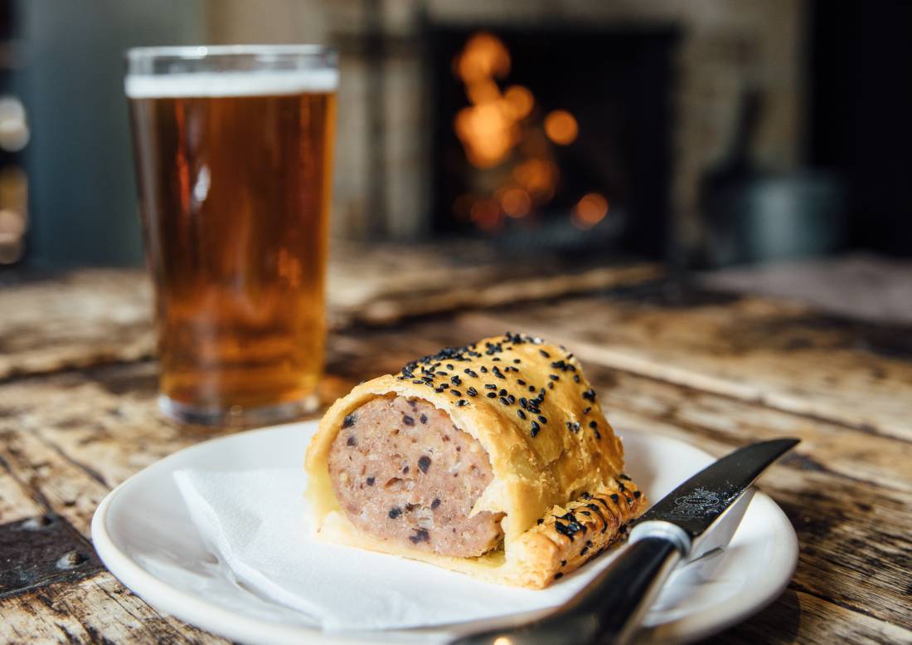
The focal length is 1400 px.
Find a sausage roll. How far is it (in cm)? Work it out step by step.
Position in the image: (476, 464)
Edges: (307, 459), (621, 470)
Size in the image = √((621 - 307)² + (470 - 459)²) = 314 px
True size ≈ 10.7 cm
Depth = focal length × true size / size in the image = 1400 × 10.7 / 314 = 47.7 cm
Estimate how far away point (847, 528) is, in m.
0.506
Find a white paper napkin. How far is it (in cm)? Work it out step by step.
Position in the image: (338, 571)
Edges: (189, 509), (557, 604)
Size in the image = √((557 - 189)² + (604 - 509)²) = 380 px
True size ≈ 12.3 cm
Depth = focal length × true size / size in the image = 1400 × 12.3 / 380 = 45.3 cm
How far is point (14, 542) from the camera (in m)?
0.498
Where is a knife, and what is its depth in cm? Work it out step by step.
Position in the image: (650, 556)
Edges: (450, 644), (795, 438)
Size in the image = √((795 - 450)² + (644 - 438)²) = 402 px
True size ≈ 12.0 cm
Depth = focal length × true size / size in the image = 1400 × 12.0 / 402 = 41.8 cm
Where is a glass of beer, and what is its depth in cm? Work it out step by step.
Position in the image: (235, 224)
Edges: (231, 46), (243, 424)
Size in the image = √((243 - 231)² + (424 - 46)²) = 378 px
True size ≈ 16.1 cm
Depth = focal length × true size / size in the image = 1400 × 16.1 / 378 = 59.6 cm
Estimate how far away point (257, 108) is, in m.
0.585
